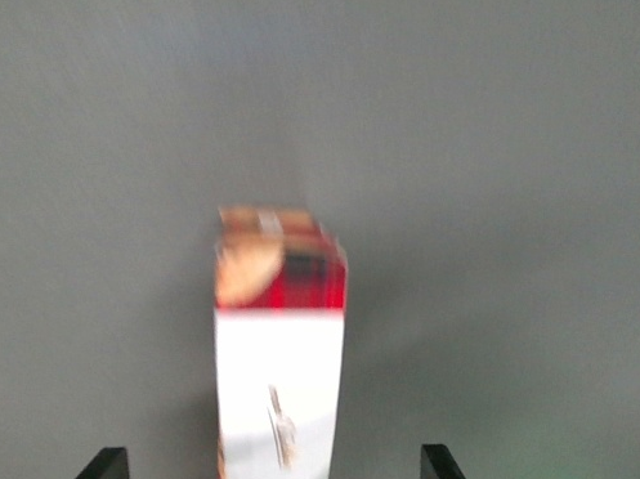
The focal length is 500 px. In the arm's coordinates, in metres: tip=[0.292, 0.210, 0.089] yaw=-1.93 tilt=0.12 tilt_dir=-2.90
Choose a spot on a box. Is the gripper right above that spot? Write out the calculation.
Box: pixel (282, 268)
Spot straight below the gripper: (270, 404)
Offset right in the image ≈ 0.006 m
Offset up in the image ≈ 0.053 m
Image right, in the arm's axes = (cos(yaw), sin(yaw)) = (cos(-1.93), sin(-1.93)) = (-0.352, -0.936)
Image up, in the arm's axes = (-sin(yaw), cos(yaw)) = (0.936, -0.352)
Move = offset right × image right + offset up × image up = 0.006 × (-0.352, -0.936) + 0.053 × (0.936, -0.352) = (0.047, -0.024) m
New position = tip + move = (0.292, 0.210) + (0.047, -0.024) = (0.339, 0.186) m
Distance to move = √(0.047² + (-0.024)²) = 0.053 m
Lined up (within 0.02 m)? 0.053 ≥ 0.02, so no
